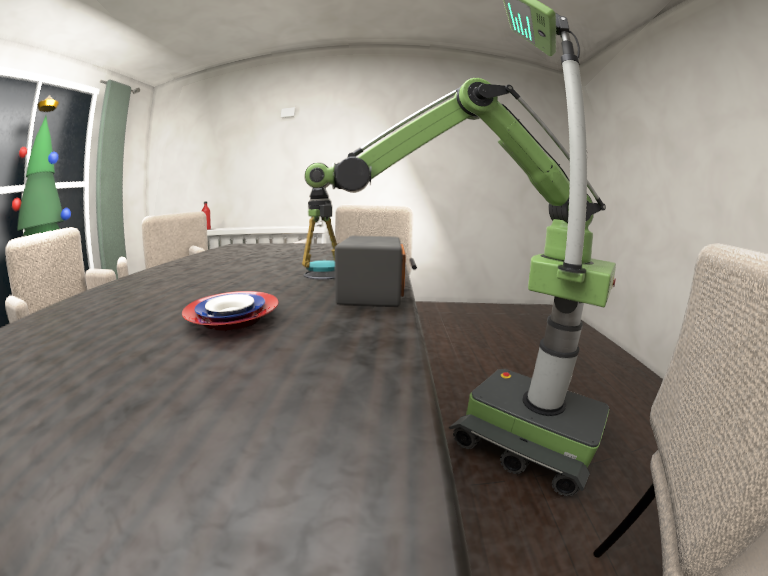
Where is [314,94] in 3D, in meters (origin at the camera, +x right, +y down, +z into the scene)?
(-0.722, -2.009, 2.590)

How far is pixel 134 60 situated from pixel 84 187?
1484 millimetres

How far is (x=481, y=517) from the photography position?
0.775 metres

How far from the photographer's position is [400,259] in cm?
60.3

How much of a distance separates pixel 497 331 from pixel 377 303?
202.9 centimetres

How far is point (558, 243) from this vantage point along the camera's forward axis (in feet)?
2.846

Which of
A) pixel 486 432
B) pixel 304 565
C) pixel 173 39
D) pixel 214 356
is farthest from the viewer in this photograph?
pixel 173 39

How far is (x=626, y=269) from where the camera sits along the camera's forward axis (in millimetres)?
1944

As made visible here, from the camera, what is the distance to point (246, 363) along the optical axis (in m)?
0.378

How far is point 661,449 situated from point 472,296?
2747mm

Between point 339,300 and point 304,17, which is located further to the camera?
point 304,17

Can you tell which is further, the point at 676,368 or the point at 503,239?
the point at 503,239

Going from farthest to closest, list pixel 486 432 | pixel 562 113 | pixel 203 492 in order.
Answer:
1. pixel 562 113
2. pixel 486 432
3. pixel 203 492

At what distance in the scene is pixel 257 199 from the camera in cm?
289.8

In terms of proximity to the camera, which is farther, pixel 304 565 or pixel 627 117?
pixel 627 117

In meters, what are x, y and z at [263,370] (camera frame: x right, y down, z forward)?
(-0.161, 0.110, 0.366)

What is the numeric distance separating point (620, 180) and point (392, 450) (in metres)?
2.888

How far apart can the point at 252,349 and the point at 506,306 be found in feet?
9.907

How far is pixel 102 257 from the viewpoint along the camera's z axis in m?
2.006

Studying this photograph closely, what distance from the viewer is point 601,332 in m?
2.267

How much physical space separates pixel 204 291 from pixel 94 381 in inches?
18.15

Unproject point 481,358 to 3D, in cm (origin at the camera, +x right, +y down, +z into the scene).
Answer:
(66.7, 48.2, 192.8)

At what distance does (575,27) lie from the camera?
149.5 cm
